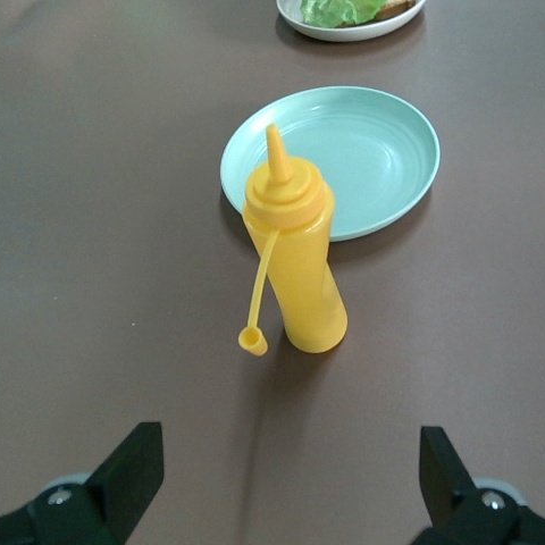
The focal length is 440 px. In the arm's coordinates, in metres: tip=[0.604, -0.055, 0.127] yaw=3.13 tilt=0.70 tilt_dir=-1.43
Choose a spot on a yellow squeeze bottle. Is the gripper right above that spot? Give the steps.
Yellow squeeze bottle: pixel (290, 199)
Spot straight below the gripper: (332, 480)
Error right in the picture: about 0.000 m
Error up in the picture: about 0.099 m
Picture right, in the arm's axes = (cos(yaw), sin(yaw)) = (cos(3.13), sin(3.13)) = (-1.000, 0.012)
Picture up, in the arm's axes = (-sin(yaw), cos(yaw)) = (-0.012, -1.000)
Move = error right * picture right + error up * picture up = 0.000 * (-1.000, 0.012) + 0.099 * (-0.012, -1.000) = (-0.001, -0.099) m
New position = tip + move = (0.604, -0.055) + (-0.001, -0.099) = (0.603, -0.154) m
Distance to move = sqrt((-0.001)^2 + (-0.099)^2) = 0.099 m
Lined up (within 0.02 m)? 0.099 >= 0.02, so no
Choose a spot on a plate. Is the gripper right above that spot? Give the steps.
Plate: pixel (372, 144)
Spot straight below the gripper: (332, 480)
Error right in the picture: about 0.048 m
Error up in the picture: about 0.299 m
Picture right, in the arm's axes = (cos(yaw), sin(yaw)) = (cos(3.13), sin(3.13)) = (-1.000, 0.012)
Picture up, in the arm's axes = (-sin(yaw), cos(yaw)) = (-0.012, -1.000)
Move = error right * picture right + error up * picture up = 0.048 * (-1.000, 0.012) + 0.299 * (-0.012, -1.000) = (-0.052, -0.298) m
New position = tip + move = (0.604, -0.055) + (-0.052, -0.298) = (0.552, -0.353) m
Distance to move = sqrt((-0.052)^2 + (-0.298)^2) = 0.303 m
Lined up (within 0.02 m)? 0.303 >= 0.02, so no
